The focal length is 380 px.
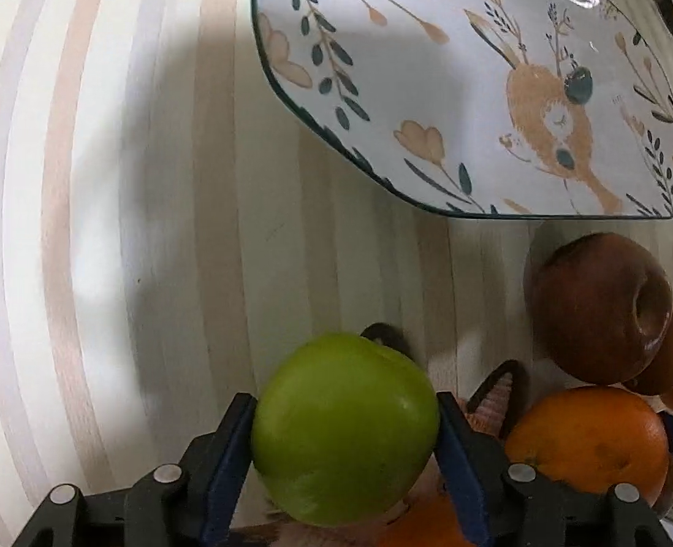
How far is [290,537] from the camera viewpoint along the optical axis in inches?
4.33

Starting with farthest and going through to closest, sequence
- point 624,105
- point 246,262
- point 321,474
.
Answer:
1. point 624,105
2. point 246,262
3. point 321,474

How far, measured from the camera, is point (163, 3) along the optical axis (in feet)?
0.33

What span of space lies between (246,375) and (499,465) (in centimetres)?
7.5

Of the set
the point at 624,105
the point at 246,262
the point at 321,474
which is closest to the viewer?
the point at 321,474

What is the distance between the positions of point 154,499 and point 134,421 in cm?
4.8

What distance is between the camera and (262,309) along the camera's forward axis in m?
0.11

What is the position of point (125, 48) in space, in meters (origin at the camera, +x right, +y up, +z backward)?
(-0.073, 0.080, -0.099)

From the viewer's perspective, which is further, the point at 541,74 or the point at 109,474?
the point at 541,74

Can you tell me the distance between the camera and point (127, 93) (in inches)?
3.92

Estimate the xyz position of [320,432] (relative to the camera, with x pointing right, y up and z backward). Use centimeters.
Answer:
(-0.4, -3.8, -8.3)

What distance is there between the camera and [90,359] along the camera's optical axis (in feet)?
0.32

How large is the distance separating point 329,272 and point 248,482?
0.245 ft

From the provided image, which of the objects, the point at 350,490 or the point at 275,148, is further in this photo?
the point at 275,148

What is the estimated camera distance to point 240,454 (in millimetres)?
86

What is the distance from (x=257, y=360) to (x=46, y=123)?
110 mm

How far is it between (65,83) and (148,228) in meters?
0.07

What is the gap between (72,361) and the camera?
95 mm

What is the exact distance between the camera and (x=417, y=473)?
0.298 feet

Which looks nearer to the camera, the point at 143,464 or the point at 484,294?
the point at 143,464

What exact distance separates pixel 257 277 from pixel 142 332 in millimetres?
39

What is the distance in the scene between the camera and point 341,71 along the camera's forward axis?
0.10 metres

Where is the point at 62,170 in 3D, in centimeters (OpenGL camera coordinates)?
(-8.9, 3.5, -9.5)
